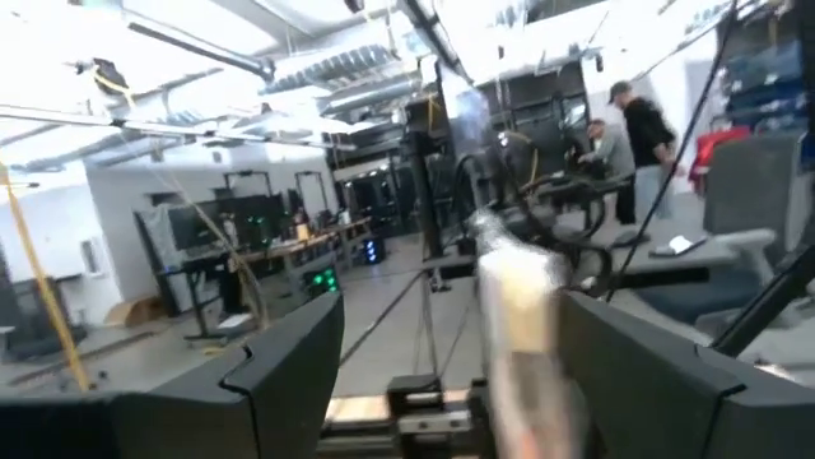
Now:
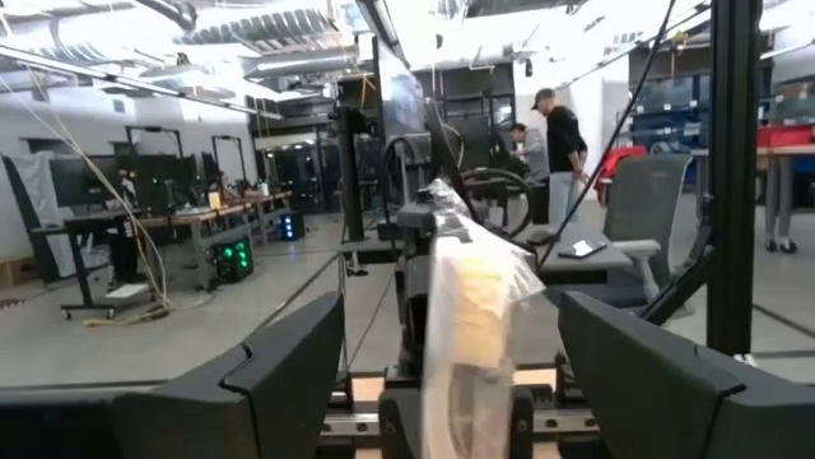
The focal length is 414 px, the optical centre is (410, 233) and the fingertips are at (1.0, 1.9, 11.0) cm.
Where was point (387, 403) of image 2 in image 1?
[474, 401]
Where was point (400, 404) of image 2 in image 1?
[484, 401]
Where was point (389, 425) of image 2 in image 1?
[478, 420]
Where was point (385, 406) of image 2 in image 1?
[472, 403]
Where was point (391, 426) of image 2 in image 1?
[480, 421]
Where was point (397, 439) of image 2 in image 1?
[486, 431]
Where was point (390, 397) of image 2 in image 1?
[476, 395]
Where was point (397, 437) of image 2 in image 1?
[485, 430]
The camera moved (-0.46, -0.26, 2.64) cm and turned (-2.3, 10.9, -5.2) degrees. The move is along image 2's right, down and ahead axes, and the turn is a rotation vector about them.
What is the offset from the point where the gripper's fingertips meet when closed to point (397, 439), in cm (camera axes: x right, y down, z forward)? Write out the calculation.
Match in image 1: (486, 431)
Lens distortion: small
Without the rotation = (486, 431) rotated by (2.3, -10.9, 5.2) degrees = (389, 411)
Shift in y = 411 - 439 = -28 px
Pixels from centre = 411 - 233 = 178 px
Depth = (focal length * move down - pixels from centre * move ahead) / shift = (414 * (-0.26) - 178 * 2.64) / (-28) = (-107.64 - 469.92) / (-28) = -577.56 / (-28) = 20.6 cm
Right of the camera = (x - centre x) * depth / focal length = (397 - 410) * 20.6 / 414 = -0.6 cm
Down from the camera = (y - centre y) * depth / focal length = (439 - 233) * 20.6 / 414 = 10.3 cm
Offset = (right, down, depth) - fingertips = (-0.6, 10.3, 20.6) - (1.0, 1.9, 11.0) = (-1.6, 8.4, 9.6) cm
Is that point where the fingertips would close? no
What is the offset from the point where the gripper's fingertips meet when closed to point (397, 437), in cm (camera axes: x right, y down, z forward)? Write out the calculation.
Match in image 1: (485, 430)
Lens distortion: small
Without the rotation = (485, 430) rotated by (2.3, -10.9, 5.2) degrees = (388, 410)
Shift in y = 410 - 437 = -27 px
Pixels from centre = 410 - 233 = 177 px
Depth = (focal length * move down - pixels from centre * move ahead) / shift = (414 * (-0.26) - 177 * 2.64) / (-27) = (-107.64 - 467.28) / (-27) = -574.92 / (-27) = 21.3 cm
Right of the camera = (x - centre x) * depth / focal length = (397 - 410) * 21.3 / 414 = -0.7 cm
Down from the camera = (y - centre y) * depth / focal length = (437 - 233) * 21.3 / 414 = 10.5 cm
Offset = (right, down, depth) - fingertips = (-0.7, 10.5, 21.3) - (1.0, 1.9, 11.0) = (-1.7, 8.6, 10.3) cm
Is that point where the fingertips would close? no
